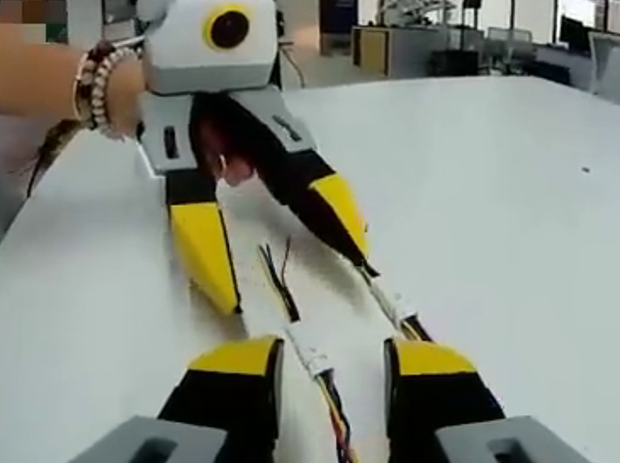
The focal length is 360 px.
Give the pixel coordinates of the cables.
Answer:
(321, 368)

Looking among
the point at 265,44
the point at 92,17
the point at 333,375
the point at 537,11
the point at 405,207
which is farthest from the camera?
the point at 92,17

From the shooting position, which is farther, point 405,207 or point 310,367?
point 405,207

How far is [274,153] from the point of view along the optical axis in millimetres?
196

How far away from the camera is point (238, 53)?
18.0cm

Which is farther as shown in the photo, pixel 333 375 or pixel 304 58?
pixel 304 58

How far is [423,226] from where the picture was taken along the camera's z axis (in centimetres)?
25.2

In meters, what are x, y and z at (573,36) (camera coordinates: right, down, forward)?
(3.655, -2.578, 3.440)

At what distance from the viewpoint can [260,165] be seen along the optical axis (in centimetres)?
20.7

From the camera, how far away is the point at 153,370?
0.516 ft

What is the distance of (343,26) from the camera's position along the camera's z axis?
534.6cm

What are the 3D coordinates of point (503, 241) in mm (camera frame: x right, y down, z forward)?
(135, 10, 228)

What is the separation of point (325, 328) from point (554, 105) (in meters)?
0.683

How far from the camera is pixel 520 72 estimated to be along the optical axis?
13.399 ft

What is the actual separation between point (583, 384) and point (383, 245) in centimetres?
15.4

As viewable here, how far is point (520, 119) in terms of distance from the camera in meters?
0.475

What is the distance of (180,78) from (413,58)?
5405 millimetres

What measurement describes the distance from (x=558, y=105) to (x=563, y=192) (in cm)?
44.2
